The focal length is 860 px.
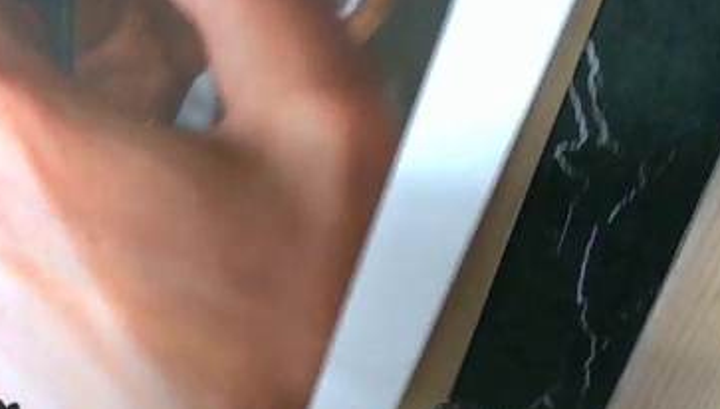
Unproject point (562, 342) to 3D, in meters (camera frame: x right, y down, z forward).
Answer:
(0.035, 0.025, 0.155)

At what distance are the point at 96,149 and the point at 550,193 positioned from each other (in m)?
0.091

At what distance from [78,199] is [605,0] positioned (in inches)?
4.35

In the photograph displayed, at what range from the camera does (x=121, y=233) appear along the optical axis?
7.09 inches

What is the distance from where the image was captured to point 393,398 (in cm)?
16.9

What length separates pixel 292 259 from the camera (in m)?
0.166

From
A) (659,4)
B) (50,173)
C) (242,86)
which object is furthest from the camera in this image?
(50,173)

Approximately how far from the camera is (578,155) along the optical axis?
0.473 feet

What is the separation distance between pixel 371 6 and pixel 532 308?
5.9 cm

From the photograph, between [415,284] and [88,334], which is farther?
[88,334]

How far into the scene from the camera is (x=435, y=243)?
15.5 cm

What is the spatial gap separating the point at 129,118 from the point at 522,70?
7.7 centimetres

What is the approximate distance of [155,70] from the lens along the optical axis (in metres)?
0.165

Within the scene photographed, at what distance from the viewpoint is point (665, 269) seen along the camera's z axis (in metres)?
0.145

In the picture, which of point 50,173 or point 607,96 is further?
point 50,173

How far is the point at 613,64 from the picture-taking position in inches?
5.43

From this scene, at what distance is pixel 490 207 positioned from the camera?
0.500 feet

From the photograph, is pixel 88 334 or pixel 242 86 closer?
pixel 242 86

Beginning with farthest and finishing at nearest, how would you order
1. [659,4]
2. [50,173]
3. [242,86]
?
[50,173] > [242,86] > [659,4]

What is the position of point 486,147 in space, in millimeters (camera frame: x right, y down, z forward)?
(20, -9, 147)

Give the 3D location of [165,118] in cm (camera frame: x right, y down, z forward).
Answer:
(-3.8, -1.7, 16.7)

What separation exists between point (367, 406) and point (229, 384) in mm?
32

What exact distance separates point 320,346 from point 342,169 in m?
0.037
